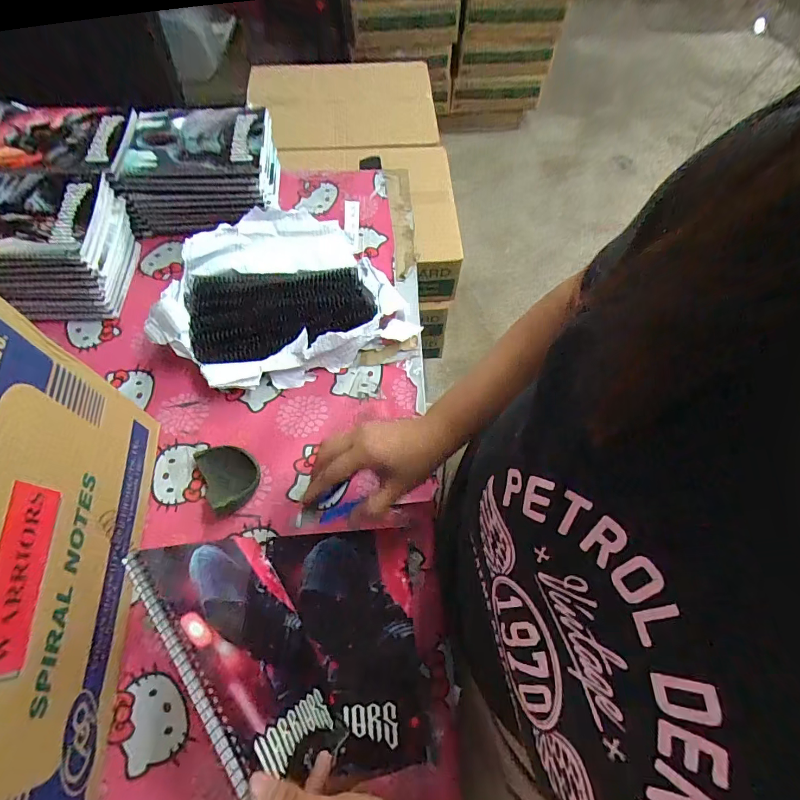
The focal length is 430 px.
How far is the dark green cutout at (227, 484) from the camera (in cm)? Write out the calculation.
Edge pixels: (227, 445), (227, 515)
Real span ≈ 8.5 cm
Span in pixels = 515 - 445 = 70 px
Distance from the camera = focal length · real span / span in pixels = 430 · 8.5 / 70 = 52.2 cm
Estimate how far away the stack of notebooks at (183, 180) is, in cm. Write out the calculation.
Edge pixels: (107, 176), (280, 176)
Real span ≈ 27.4 cm
Span in pixels = 280 - 107 = 173 px
Distance from the camera = focal length · real span / span in pixels = 430 · 27.4 / 173 = 68.1 cm
